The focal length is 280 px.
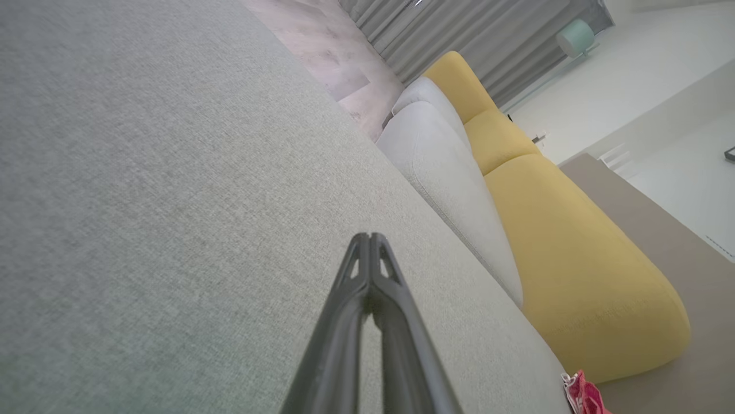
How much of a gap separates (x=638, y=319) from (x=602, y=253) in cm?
19.9

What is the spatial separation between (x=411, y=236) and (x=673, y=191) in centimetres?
185.2

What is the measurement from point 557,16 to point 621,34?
0.633 meters

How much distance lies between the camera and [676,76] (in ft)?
4.978

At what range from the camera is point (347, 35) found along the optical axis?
2.490m

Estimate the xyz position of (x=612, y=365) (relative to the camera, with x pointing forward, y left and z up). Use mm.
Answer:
(739, -678, -405)

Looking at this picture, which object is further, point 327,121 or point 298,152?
point 327,121

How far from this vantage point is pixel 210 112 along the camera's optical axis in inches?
7.58

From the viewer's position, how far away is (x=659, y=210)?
3.524ft

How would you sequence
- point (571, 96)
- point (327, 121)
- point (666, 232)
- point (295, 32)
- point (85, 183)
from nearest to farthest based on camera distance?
point (85, 183), point (327, 121), point (666, 232), point (295, 32), point (571, 96)

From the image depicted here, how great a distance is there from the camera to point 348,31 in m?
2.639

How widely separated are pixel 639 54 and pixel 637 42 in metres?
0.281

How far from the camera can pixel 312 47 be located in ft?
5.296

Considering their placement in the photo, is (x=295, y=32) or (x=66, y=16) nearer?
(x=66, y=16)

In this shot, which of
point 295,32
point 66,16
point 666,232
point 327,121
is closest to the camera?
point 66,16

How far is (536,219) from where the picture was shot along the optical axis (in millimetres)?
1081

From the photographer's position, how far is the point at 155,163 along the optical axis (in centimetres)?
14.6

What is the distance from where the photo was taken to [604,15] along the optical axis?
2.702m

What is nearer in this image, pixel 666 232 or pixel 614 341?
pixel 614 341

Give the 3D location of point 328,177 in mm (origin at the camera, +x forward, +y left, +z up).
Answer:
(255, 36, 37)

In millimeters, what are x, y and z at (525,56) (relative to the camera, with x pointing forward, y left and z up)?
(3001, -1734, 1789)

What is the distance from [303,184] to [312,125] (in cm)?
9.6

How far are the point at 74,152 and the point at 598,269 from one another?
1.024 metres
